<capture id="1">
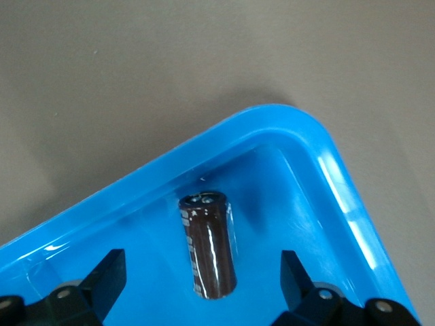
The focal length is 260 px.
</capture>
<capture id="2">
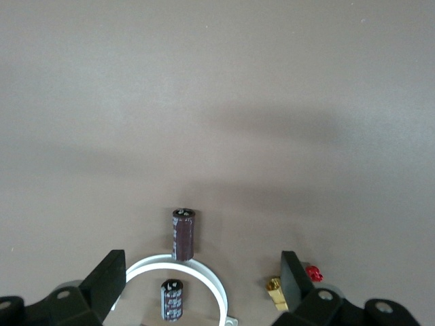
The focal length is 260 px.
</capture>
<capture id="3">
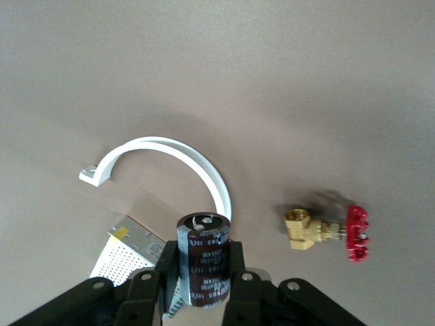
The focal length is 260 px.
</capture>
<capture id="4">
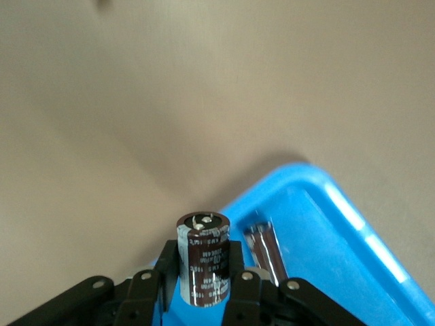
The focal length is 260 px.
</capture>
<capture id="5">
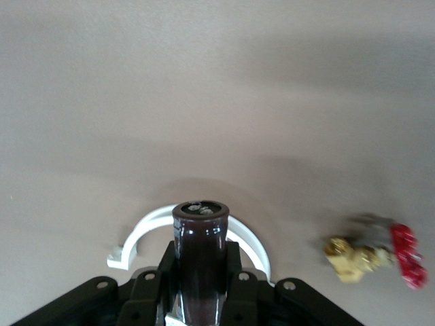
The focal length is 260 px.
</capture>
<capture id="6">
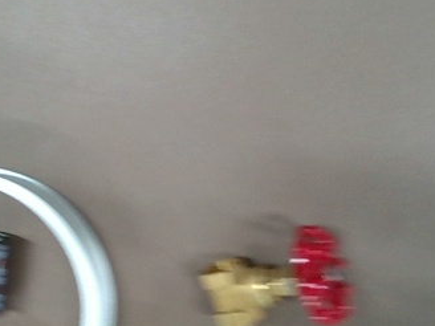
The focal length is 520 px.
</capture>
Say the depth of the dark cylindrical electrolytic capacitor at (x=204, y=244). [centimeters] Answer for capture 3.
~13.8cm
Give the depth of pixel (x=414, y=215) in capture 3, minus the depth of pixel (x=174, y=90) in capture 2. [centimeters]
-7.4cm
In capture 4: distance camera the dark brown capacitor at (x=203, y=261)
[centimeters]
~13.9cm
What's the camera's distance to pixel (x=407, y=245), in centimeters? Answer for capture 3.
~25.7cm
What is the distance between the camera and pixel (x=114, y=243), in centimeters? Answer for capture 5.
~31.6cm
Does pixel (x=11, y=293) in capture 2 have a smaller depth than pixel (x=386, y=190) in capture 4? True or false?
false
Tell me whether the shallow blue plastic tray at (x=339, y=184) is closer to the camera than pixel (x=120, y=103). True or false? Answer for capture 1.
true
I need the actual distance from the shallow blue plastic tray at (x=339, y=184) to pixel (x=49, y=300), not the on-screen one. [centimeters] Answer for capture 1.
~14.0cm
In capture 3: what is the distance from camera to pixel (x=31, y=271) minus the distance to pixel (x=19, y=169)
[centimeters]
~8.1cm
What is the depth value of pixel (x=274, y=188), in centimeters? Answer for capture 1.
~17.0cm
